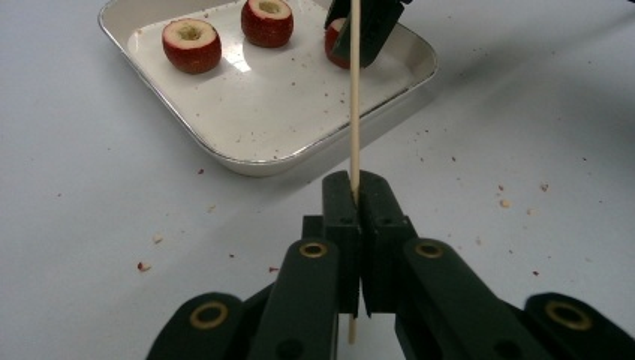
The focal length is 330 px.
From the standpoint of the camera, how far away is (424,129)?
0.592 feet

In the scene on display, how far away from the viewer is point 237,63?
0.186 metres

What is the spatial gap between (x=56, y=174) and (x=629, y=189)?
0.918ft

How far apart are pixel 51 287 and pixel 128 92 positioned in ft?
0.328

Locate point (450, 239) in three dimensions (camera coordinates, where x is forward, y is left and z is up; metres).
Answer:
(0.142, -0.058, -0.026)

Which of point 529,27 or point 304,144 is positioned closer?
point 304,144

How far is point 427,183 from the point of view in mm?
158

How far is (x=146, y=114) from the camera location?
0.160 metres

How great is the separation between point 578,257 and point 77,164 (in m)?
0.224

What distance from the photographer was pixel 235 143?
153 mm

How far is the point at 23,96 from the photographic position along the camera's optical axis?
156mm

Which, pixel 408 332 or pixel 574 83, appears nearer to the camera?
pixel 408 332

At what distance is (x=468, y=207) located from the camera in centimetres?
15.3

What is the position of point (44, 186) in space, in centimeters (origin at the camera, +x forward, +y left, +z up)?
(13.1, 11.1, -0.3)

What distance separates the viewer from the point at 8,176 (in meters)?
0.131

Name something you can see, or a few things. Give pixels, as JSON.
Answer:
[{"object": "thin wooden skewer", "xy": [355, 96]}, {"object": "tray", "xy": [247, 153]}]

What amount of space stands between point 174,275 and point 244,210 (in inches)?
1.42

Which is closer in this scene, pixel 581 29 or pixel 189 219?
pixel 189 219
